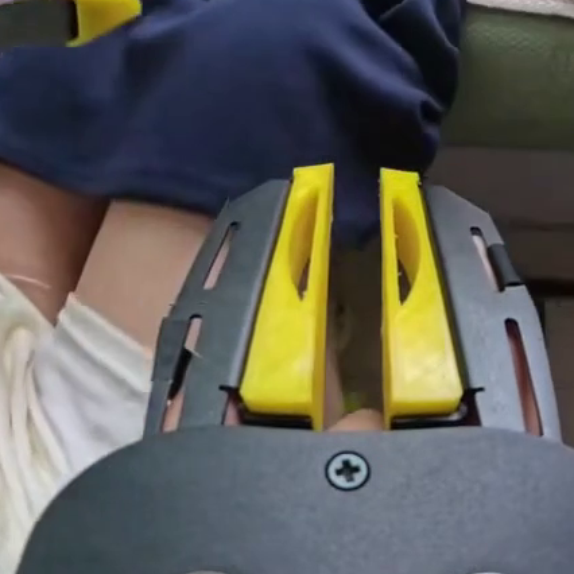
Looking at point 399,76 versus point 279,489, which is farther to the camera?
point 399,76

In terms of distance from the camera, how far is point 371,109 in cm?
23.7

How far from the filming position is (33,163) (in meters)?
0.28

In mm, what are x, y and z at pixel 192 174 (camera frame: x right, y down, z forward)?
(-66, -73, 247)

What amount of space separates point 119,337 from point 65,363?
0.180 feet

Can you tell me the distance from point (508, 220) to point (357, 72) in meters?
0.69

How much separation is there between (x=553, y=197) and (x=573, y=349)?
13.16 inches

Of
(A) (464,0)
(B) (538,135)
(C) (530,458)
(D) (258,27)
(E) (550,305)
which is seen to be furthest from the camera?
(E) (550,305)

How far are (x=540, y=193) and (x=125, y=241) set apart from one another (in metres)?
0.70

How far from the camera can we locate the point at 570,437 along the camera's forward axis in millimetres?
621

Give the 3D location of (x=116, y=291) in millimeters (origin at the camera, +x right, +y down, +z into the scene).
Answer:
(-116, 8, 251)

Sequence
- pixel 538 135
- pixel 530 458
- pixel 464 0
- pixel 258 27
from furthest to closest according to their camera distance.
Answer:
pixel 538 135
pixel 464 0
pixel 258 27
pixel 530 458

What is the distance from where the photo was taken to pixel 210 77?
0.24 m

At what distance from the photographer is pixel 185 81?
245 mm

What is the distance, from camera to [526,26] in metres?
0.26

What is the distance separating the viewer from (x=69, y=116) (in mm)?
278

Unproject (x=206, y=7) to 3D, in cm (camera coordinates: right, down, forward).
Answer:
(-7.5, -21.3, 24.4)

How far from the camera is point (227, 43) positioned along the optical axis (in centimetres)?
23.5

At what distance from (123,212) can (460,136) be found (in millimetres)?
366

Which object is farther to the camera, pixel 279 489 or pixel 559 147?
pixel 559 147

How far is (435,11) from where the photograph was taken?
10.43 inches

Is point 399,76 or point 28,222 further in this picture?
point 28,222

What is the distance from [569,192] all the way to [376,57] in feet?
1.88
